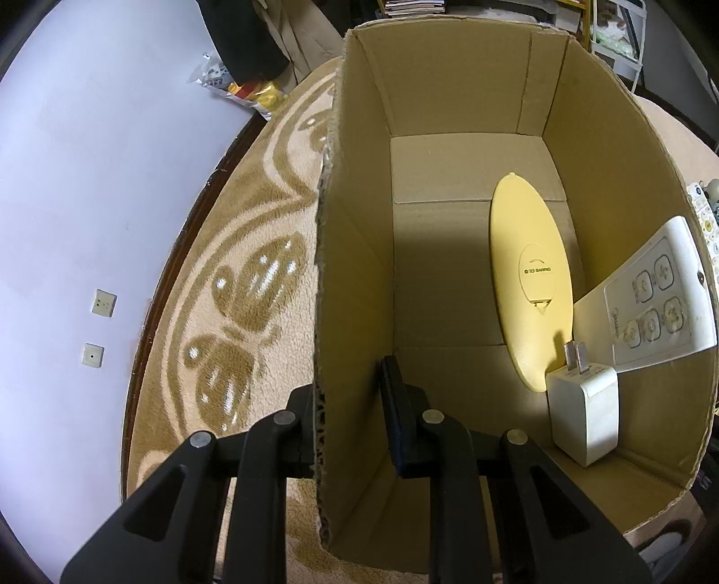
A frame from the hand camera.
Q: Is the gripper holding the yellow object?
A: No, the yellow object is lying in the box, away from the gripper's fingers.
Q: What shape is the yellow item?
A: It is a long, narrow oval with slightly pointed ends.
Q: The cardboard box @ column 449, row 117 to the spot at column 425, row 259, how far, in cm? Just the number.
A: 11.7
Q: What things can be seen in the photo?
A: There is a cardboard box holding a yellow oval object, a white device with round buttons and a white plug adapter, along with black gripper fingers, a brown and beige patterned cloth, a pale wall with two wall plates, and a plastic bag.
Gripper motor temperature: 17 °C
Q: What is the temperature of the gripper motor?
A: 17 °C
Q: How far apart are the spot at column 553, row 173 and the spot at column 182, row 102 in real space, point to point, in cm? Just the number.
A: 110.6
Q: What's nearer the camera in this picture, the spot at column 182, row 102 or the spot at column 425, row 259?
A: spot at column 425, row 259
Q: Report the depth value at the cardboard box @ column 449, row 117. [cm] Just the number.
A: 17.3
